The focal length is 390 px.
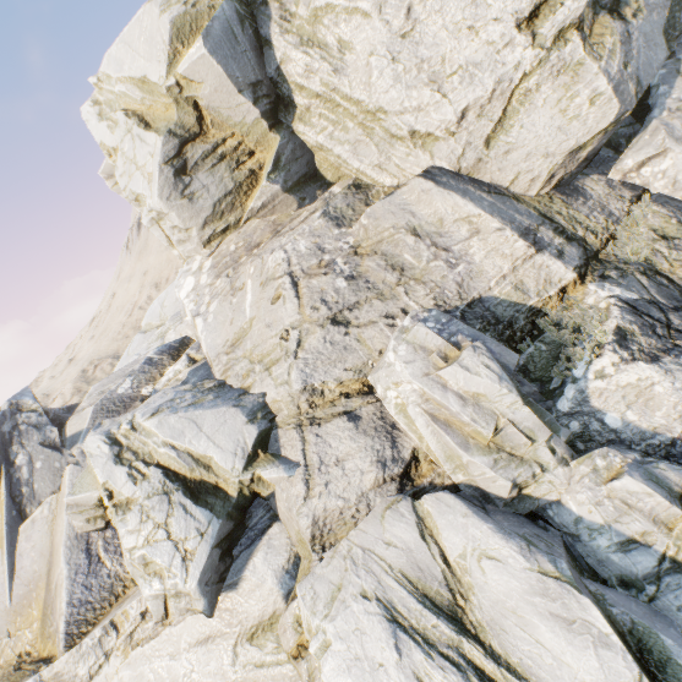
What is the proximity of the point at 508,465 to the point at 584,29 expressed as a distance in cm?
1086

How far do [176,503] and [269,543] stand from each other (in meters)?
2.31

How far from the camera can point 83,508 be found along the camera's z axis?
9.69 meters

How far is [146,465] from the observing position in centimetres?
924

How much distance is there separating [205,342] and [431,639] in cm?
1014

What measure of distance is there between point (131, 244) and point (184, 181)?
4980 centimetres

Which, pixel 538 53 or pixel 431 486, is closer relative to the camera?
pixel 431 486

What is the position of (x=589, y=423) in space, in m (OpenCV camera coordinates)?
(4.82, 1.62, 7.83)

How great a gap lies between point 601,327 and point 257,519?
8.58 m

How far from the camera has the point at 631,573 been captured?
6218 millimetres

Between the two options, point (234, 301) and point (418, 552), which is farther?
point (234, 301)

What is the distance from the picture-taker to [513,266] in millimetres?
9891

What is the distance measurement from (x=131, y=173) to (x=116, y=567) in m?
13.7

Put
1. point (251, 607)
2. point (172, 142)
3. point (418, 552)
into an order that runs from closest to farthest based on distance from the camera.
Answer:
point (418, 552), point (251, 607), point (172, 142)

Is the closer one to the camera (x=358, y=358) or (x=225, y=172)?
(x=358, y=358)

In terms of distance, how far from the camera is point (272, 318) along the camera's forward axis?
37.2 feet

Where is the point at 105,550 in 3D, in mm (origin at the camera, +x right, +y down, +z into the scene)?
(-6086, 5419, 9654)

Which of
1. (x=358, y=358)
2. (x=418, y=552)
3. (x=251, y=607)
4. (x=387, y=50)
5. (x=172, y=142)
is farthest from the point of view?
(x=172, y=142)

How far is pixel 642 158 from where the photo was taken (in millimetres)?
11040

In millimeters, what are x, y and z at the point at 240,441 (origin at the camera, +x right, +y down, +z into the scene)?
(-2429, 2424, 9214)

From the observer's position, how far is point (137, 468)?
922 cm

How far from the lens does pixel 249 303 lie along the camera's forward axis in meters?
12.3

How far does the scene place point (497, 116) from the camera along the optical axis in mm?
11268
